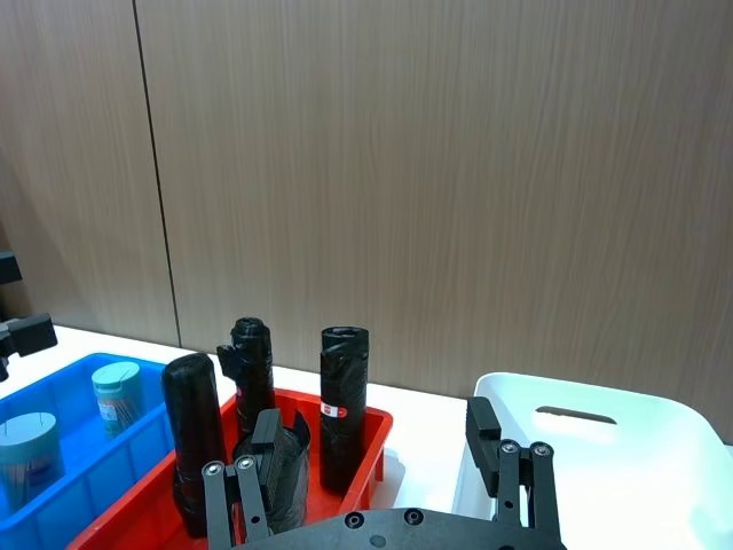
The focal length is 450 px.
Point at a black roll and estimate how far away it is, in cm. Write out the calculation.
Location: (345, 354)
Edges: (343, 492), (345, 327)
Size in pixels = sqrt((345 - 343)**2 + (492 - 327)**2) = 165 px
Real size ~ 16.4 cm
Depth = focal length * real size / size in pixels = 450 * 16.4 / 165 = 44.7 cm
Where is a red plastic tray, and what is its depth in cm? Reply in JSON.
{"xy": [143, 520], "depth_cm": 36.2}
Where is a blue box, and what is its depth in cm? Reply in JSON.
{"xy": [103, 466], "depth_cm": 39.8}
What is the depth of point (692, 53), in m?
0.425
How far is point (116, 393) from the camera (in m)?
0.488
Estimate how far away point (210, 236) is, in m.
0.662
